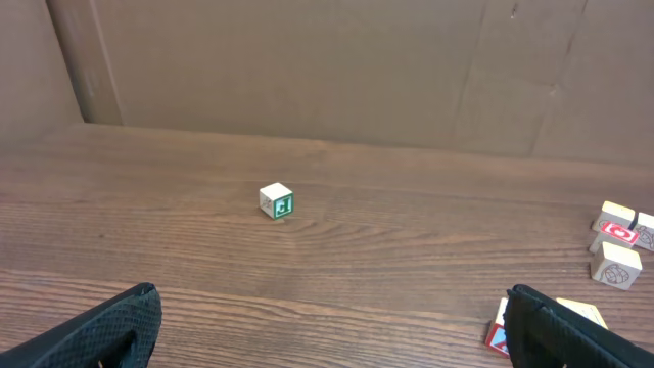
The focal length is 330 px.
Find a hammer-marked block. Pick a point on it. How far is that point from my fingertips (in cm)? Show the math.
Where the fingertips would meet: pixel (324, 302), depth: about 9.5 cm
Hammer-marked block: pixel (616, 266), depth: about 32.2 cm
Ahead = object depth - fingertip depth = 32.2 - 9.5 = 22.7 cm
Right of the fingertips: about 28.4 cm
Down from the fingertips: about 4.6 cm
Straight-line distance = sqrt(ahead^2 + right^2 + down^2) = sqrt(22.7^2 + 28.4^2 + 4.6^2) = 36.6 cm
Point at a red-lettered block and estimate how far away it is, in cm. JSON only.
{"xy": [498, 347], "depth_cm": 26.7}
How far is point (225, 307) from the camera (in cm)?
29.4
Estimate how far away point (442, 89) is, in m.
0.564
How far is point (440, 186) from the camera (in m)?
0.493
